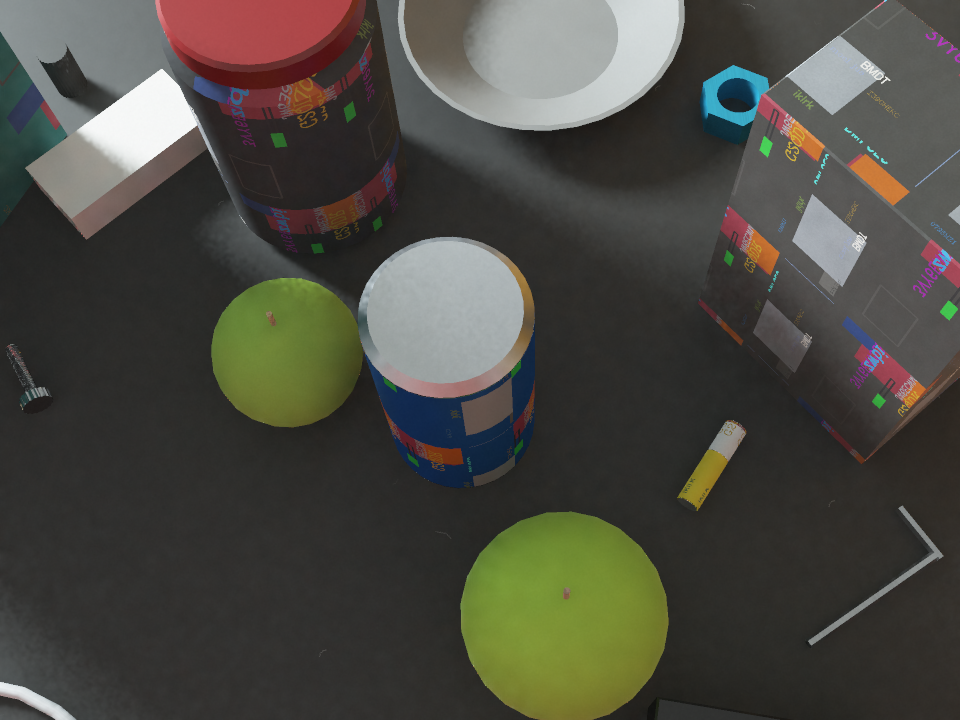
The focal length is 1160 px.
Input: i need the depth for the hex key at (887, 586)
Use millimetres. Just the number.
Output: 499
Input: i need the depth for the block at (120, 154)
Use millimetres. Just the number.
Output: 581
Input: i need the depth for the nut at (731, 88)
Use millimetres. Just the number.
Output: 596
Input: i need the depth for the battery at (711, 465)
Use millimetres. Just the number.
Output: 516
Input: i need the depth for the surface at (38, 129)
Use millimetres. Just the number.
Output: 587
